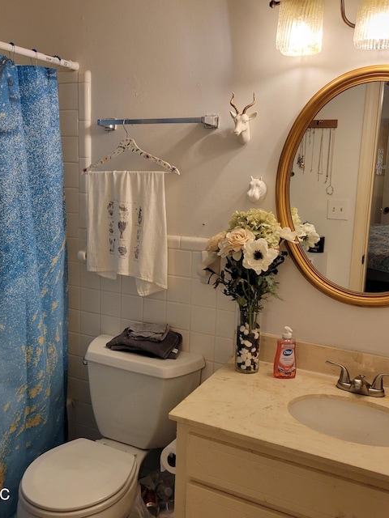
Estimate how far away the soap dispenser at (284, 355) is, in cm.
164.8
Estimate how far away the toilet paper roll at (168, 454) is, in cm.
165.6
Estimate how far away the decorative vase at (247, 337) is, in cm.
168.2
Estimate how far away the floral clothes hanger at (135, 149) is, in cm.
189.1
